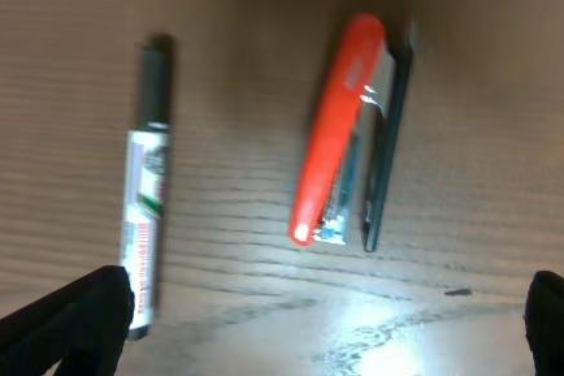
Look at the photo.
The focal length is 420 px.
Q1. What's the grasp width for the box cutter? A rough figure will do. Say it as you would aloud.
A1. four centimetres

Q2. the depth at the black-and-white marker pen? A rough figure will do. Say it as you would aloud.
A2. eighteen centimetres

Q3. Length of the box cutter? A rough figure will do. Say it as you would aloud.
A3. ten centimetres

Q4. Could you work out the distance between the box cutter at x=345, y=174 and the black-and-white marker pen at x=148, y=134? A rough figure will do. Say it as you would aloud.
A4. nine centimetres

